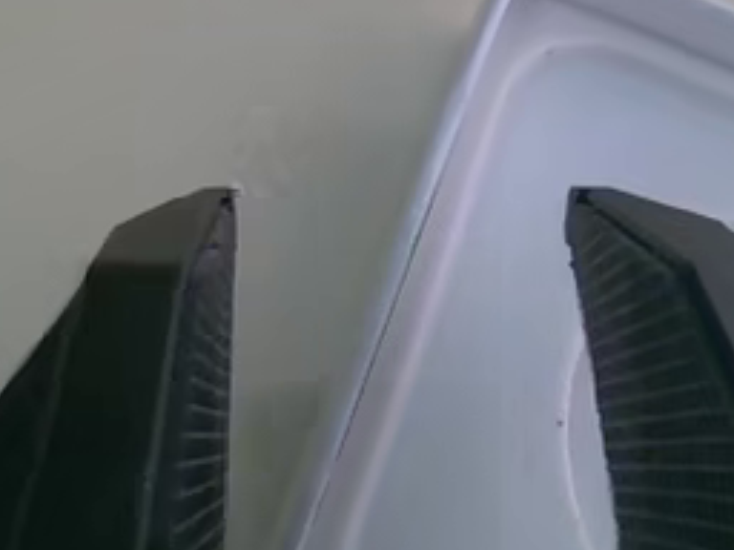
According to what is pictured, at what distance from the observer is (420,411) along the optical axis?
12.1cm

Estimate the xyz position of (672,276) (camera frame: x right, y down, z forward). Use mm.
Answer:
(20, 0, 77)

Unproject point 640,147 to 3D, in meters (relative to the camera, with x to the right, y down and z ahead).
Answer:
(0.034, -0.016, 0.140)

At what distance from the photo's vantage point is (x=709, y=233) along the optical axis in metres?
0.083

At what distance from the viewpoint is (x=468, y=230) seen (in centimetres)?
13.4

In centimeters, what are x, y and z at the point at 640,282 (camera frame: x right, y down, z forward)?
(1.9, 0.0, 8.2)

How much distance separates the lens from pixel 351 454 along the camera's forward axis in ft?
0.374

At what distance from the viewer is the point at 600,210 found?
0.301 ft

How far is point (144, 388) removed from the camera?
2.68 inches

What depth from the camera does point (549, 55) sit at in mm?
145

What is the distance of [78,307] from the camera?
7.3cm

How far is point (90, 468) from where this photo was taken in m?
0.064
